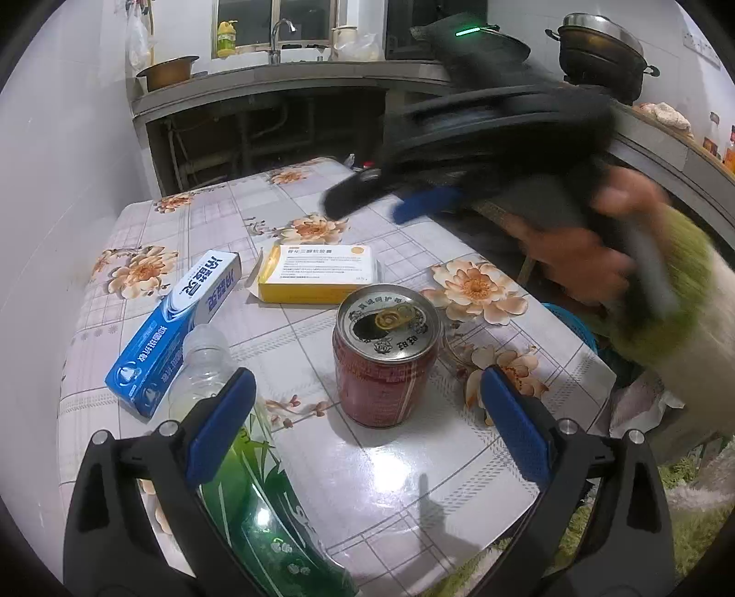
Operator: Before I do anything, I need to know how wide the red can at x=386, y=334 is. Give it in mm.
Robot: 58
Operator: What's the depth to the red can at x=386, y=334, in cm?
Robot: 15.6
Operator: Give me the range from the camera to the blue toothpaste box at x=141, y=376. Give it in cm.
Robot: 16.8
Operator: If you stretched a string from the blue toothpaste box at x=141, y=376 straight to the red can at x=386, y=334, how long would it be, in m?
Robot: 0.202
